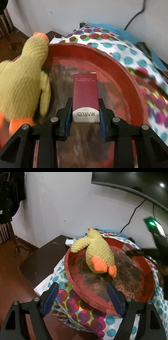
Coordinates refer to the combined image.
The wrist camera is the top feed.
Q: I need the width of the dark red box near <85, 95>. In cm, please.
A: 2.8 cm
